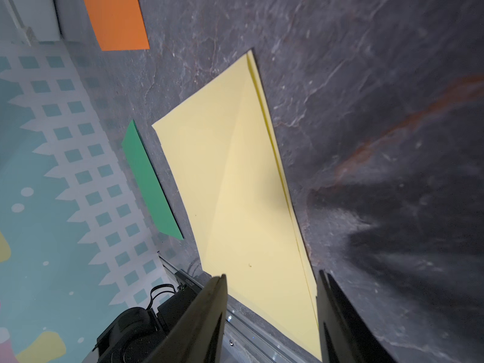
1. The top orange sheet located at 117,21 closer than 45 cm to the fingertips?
yep
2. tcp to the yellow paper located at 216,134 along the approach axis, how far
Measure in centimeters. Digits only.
8.0
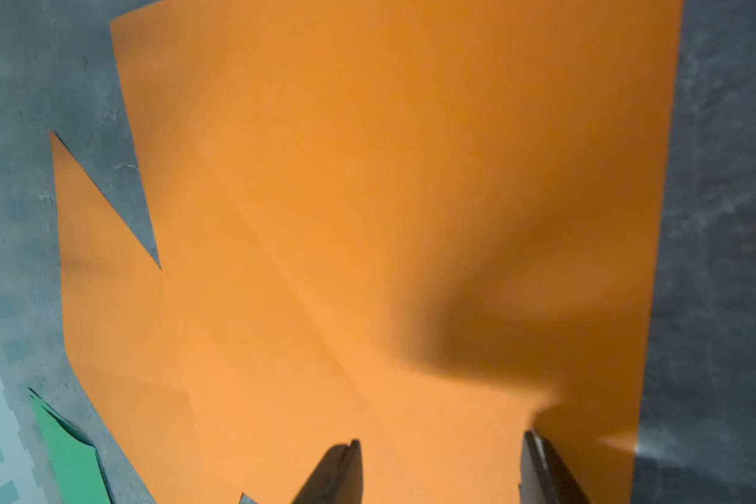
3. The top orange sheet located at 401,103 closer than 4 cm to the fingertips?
nope
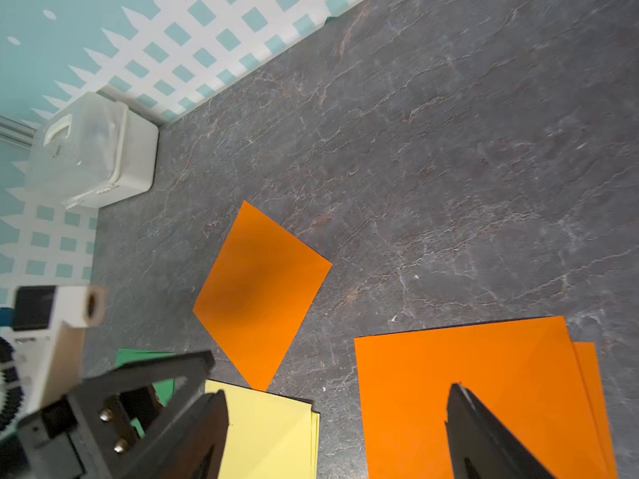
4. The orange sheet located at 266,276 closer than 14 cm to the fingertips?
nope
